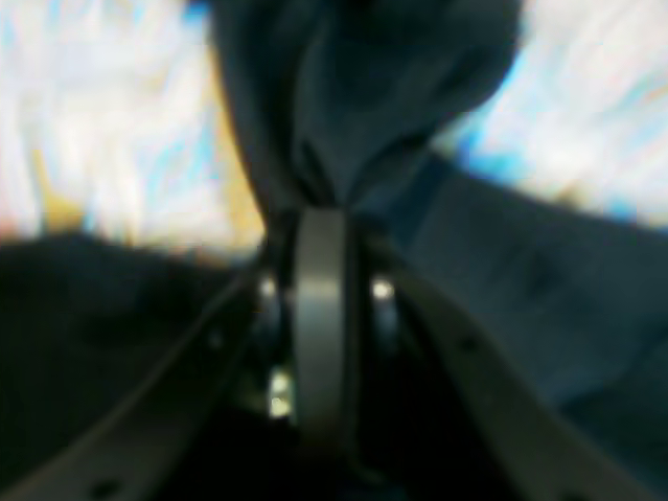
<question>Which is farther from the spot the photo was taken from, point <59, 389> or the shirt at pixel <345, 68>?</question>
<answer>shirt at pixel <345, 68></answer>
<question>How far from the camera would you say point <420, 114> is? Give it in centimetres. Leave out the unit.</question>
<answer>18.5</answer>
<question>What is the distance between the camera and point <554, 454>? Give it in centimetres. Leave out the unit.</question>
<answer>6.1</answer>
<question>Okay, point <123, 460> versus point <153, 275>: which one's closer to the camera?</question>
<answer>point <123, 460></answer>
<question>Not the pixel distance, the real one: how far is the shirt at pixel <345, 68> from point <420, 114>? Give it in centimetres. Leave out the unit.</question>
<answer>2.8</answer>
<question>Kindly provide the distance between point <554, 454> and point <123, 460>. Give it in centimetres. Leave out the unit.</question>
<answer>4.7</answer>
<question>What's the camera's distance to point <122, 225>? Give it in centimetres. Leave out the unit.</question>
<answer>17.8</answer>
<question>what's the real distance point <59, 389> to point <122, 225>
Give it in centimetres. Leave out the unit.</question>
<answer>5.6</answer>
